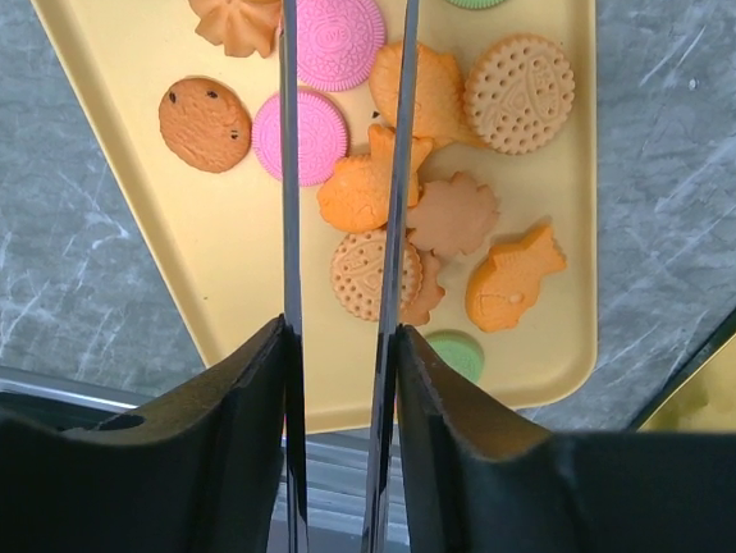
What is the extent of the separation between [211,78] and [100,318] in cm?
16.4

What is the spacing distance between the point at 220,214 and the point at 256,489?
0.602 feet

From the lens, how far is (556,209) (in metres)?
0.246

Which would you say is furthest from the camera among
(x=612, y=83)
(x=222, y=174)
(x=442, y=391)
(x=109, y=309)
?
(x=109, y=309)

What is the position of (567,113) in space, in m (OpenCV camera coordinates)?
(0.086, -0.070, 0.214)

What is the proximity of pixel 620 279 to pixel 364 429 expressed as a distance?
18.3 cm

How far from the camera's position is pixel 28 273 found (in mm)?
285

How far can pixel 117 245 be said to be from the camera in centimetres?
27.3

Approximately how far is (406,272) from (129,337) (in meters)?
0.180

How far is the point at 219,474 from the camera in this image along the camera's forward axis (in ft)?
0.237

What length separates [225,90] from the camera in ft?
0.732

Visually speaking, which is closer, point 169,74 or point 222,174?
point 169,74

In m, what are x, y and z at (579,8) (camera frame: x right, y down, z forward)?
(0.085, -0.108, 0.200)

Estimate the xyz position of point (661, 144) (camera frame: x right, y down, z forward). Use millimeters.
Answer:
(137, -62, 232)

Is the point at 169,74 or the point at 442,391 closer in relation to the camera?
the point at 442,391

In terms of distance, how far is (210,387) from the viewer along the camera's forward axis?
0.306 feet

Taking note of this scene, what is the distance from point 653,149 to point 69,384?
36.9 cm

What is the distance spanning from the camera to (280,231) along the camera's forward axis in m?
0.260

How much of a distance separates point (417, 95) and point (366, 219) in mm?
60

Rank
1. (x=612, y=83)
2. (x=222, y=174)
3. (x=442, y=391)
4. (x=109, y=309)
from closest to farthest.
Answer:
(x=442, y=391)
(x=612, y=83)
(x=222, y=174)
(x=109, y=309)

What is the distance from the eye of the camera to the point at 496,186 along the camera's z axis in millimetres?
241

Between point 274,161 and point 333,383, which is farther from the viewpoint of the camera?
point 333,383

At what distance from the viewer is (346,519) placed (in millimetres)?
378
